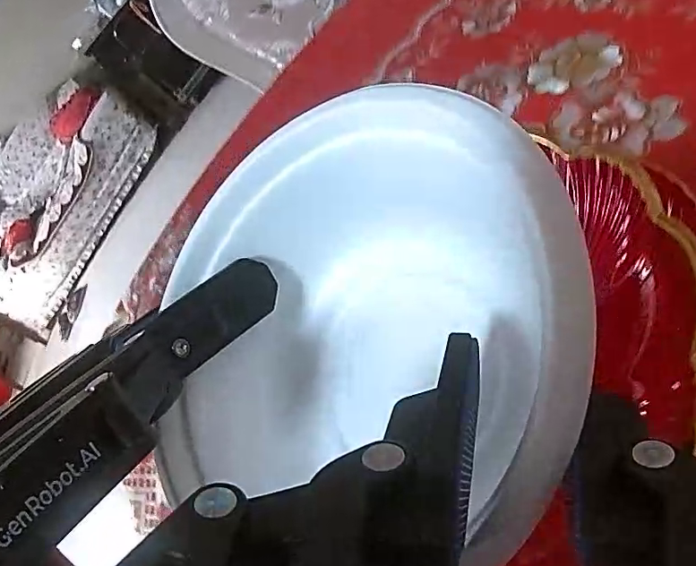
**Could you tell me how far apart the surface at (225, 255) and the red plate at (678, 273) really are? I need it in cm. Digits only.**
12.9

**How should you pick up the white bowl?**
Grip it firmly but gently by the rim and keep it level as you lift.

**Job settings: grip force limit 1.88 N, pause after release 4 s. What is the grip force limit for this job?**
The grip force limit is 1.88 N.

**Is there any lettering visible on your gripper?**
Yes, there is.

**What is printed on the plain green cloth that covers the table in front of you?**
The tablecloth isn't plain green; it is red with a floral pattern.

